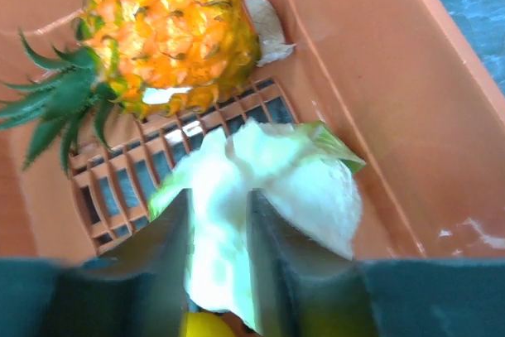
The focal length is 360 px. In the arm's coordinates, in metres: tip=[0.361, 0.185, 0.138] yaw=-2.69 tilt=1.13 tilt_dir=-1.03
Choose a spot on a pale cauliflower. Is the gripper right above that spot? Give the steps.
Pale cauliflower: at (290, 180)
Spot straight below the gripper: (220, 195)
Error right in the picture ≈ 0.029 m
Error up in the picture ≈ 0.007 m
Picture right, in the arm's axes = (cos(yaw), sin(yaw)) = (cos(-2.69), sin(-2.69)) = (-0.900, -0.436)
Picture up, in the arm's axes = (-sin(yaw), cos(yaw)) = (0.436, -0.900)
Move = error right × picture right + error up × picture up = 0.029 × (-0.900, -0.436) + 0.007 × (0.436, -0.900) = (-0.023, -0.019) m
Target = tip + move = (0.361, 0.185) + (-0.023, -0.019) = (0.338, 0.166) m
Distance to move = √((-0.023)² + (-0.019)²) = 0.030 m
Lined up (within 0.02 m)? 0.030 ≥ 0.02, so no
